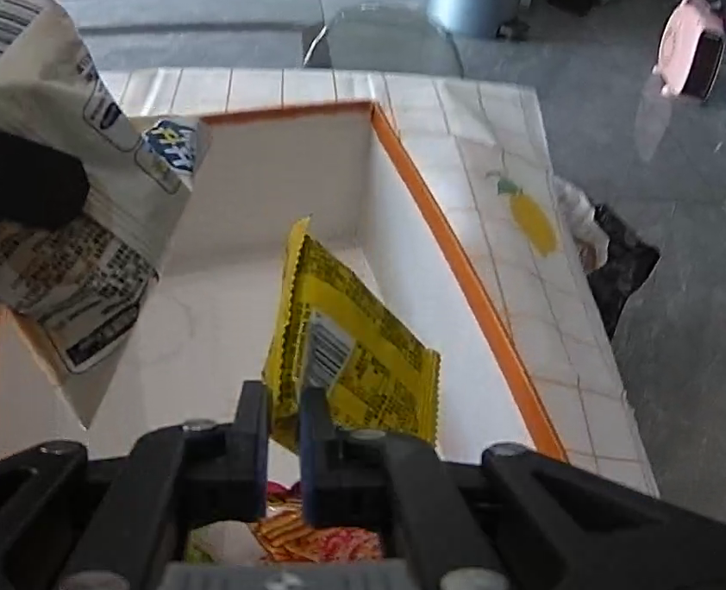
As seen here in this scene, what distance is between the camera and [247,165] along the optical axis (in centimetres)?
37.3

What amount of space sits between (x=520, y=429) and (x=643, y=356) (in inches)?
30.46

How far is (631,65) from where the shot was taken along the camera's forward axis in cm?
155.2

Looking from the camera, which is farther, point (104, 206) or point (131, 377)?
point (131, 377)

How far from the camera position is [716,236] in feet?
3.725

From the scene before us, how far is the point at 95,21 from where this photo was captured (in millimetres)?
1446

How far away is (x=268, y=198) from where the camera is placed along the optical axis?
39.9cm

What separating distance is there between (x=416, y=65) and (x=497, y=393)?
4.165 feet

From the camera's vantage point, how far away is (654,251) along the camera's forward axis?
0.722 metres

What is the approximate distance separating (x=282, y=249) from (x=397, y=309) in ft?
0.311

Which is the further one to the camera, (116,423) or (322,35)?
(322,35)

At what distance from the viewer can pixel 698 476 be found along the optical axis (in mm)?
807

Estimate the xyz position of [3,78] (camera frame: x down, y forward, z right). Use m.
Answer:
(-0.053, 0.137, -0.089)

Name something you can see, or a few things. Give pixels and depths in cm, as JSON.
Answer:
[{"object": "yellow packet", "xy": [353, 349], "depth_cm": 16.0}, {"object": "orange box", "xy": [478, 306], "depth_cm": 28.8}]

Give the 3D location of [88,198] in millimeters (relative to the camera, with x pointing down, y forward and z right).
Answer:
(-25, 160, -73)

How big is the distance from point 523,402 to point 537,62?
1.432m

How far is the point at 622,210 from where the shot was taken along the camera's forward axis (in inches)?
45.26

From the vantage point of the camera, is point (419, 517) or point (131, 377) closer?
point (419, 517)
